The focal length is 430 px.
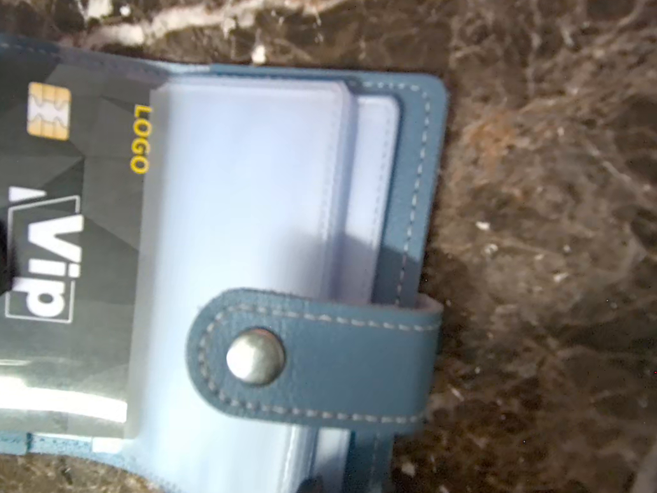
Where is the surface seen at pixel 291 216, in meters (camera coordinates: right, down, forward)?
(-0.008, -0.006, 0.090)

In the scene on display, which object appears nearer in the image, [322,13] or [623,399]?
[623,399]

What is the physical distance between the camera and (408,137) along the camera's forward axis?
0.283 ft

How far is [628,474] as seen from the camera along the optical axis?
77 mm

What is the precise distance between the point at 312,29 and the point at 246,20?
1.8cm

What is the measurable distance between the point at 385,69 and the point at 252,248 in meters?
0.047

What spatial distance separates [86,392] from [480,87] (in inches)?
4.56

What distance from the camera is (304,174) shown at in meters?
0.088

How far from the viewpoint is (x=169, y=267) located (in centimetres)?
10.6

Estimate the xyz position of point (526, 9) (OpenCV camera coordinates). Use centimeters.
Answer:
(3.9, -4.3, 8.2)

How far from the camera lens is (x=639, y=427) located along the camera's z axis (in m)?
0.077

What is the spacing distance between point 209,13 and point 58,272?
0.071 meters

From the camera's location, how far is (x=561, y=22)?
0.263 ft

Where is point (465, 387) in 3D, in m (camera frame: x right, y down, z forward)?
(0.029, 0.028, 0.088)

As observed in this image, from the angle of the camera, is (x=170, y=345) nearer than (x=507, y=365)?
No

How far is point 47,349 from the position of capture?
0.110 meters

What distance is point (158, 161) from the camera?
0.105m

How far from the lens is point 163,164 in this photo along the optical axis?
0.342 feet

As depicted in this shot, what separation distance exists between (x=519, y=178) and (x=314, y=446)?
0.068 m

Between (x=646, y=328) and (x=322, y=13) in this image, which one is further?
(x=322, y=13)

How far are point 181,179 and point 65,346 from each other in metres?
0.050
